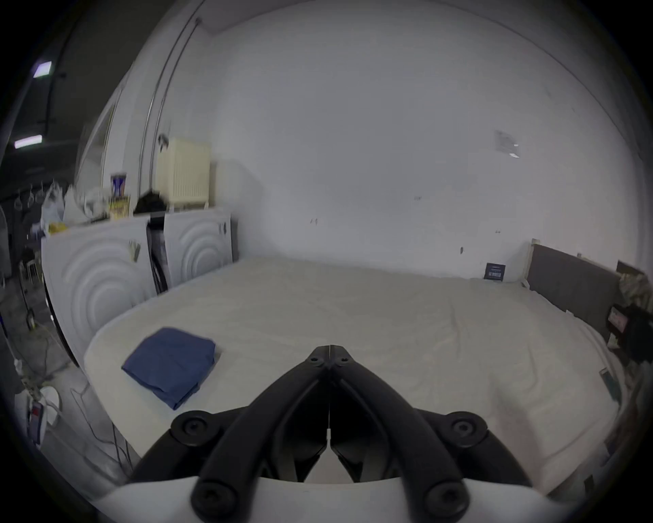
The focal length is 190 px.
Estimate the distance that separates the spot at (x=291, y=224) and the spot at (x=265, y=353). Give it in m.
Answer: 0.989
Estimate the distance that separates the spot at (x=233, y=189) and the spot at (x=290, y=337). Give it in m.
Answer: 1.302
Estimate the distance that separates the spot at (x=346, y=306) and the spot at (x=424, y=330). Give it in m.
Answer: 0.277
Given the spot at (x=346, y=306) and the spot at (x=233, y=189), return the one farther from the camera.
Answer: spot at (x=233, y=189)
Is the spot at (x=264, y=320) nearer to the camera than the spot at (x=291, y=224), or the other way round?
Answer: spot at (x=264, y=320)
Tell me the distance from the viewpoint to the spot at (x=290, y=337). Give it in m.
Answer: 0.489
